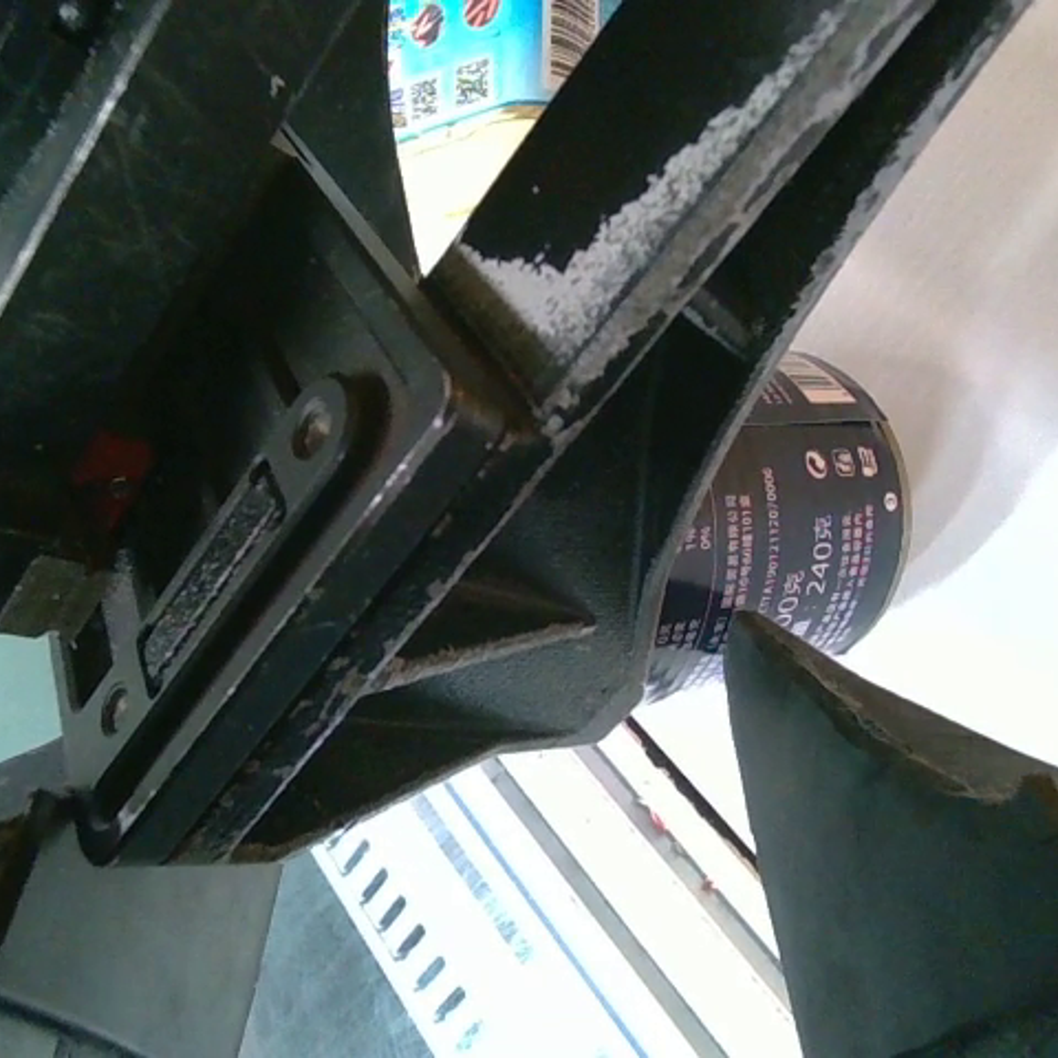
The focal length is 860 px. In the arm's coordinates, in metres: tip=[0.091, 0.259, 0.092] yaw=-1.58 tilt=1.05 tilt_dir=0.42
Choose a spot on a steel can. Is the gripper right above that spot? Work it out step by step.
Steel can: pixel (801, 527)
Where the gripper would land: (726, 598)
Offset right in the image ≈ 0.039 m
Offset up in the image ≈ 0.017 m
Image right, in the arm's axes = (cos(yaw), sin(yaw)) = (cos(-1.58), sin(-1.58)) = (-0.009, -1.000)
Image up, in the arm's axes = (-sin(yaw), cos(yaw)) = (1.000, -0.009)
Move = offset right × image right + offset up × image up = 0.039 × (-0.009, -1.000) + 0.017 × (1.000, -0.009) = (0.017, -0.039) m
Goal = tip + move = (0.091, 0.259) + (0.017, -0.039) = (0.108, 0.220) m
Length of the move = √(0.017² + (-0.039)²) = 0.043 m
Lined up (within 0.02 m)? 0.043 ≥ 0.02, so no
